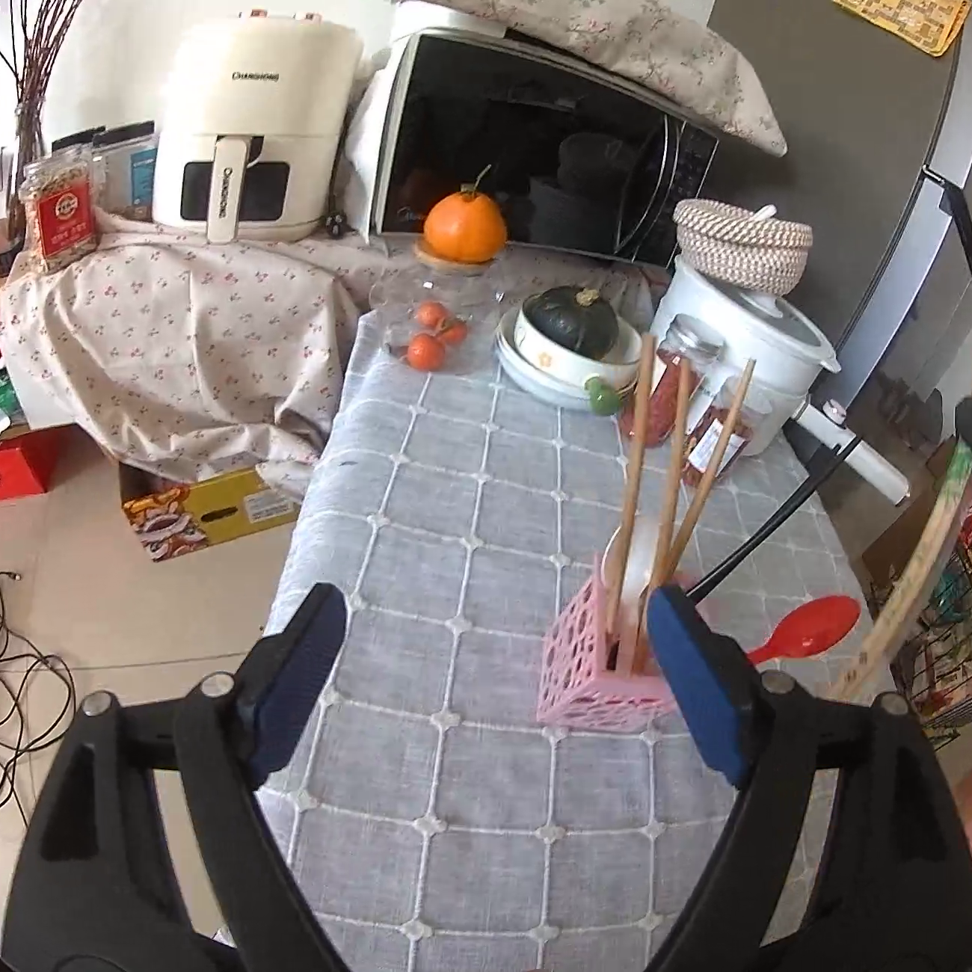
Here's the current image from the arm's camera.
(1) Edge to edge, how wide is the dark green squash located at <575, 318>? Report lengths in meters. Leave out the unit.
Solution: 0.102
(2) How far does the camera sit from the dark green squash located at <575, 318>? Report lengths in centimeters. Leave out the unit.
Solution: 45.8
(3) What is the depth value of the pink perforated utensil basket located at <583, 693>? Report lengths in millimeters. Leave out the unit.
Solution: 216
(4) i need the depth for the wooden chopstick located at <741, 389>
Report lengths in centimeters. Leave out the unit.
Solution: 20.7
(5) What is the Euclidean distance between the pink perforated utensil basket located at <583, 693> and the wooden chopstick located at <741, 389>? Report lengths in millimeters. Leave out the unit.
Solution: 176
